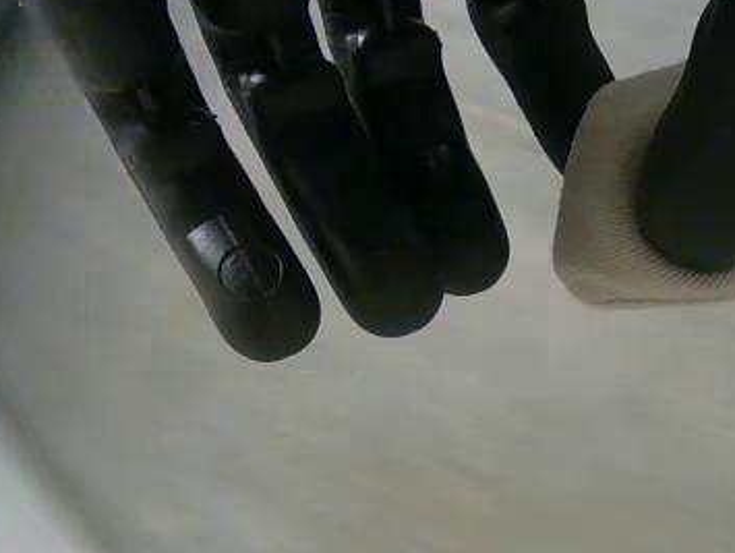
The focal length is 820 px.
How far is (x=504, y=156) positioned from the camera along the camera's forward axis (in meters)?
0.710

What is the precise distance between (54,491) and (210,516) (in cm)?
23.7

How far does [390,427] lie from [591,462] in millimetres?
184

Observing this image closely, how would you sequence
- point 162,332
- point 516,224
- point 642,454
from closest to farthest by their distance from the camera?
point 642,454, point 516,224, point 162,332

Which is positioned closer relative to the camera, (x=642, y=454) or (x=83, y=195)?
(x=642, y=454)

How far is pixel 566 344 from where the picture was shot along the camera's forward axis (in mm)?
615

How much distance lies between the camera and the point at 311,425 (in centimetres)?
73.9

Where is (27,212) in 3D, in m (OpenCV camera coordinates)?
(-0.425, -0.078, 1.109)

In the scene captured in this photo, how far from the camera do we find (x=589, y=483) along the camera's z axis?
0.568 metres

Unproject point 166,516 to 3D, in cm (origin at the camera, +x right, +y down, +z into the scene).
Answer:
(-19.4, 23.5, 81.0)

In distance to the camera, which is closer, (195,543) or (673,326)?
(673,326)

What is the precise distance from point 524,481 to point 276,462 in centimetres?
25.1

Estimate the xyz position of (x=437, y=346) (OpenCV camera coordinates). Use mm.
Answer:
(60, 60, 685)

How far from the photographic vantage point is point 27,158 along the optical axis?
1153 mm

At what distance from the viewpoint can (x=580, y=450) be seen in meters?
0.579

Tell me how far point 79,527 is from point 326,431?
326mm

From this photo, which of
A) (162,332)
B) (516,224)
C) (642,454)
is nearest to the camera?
(642,454)

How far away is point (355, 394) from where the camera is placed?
2.363ft

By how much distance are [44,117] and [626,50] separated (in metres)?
0.800

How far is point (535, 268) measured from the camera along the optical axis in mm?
654

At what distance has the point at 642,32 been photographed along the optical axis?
0.671 m

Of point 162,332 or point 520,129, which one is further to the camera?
point 162,332

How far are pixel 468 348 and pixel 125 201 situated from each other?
0.509m
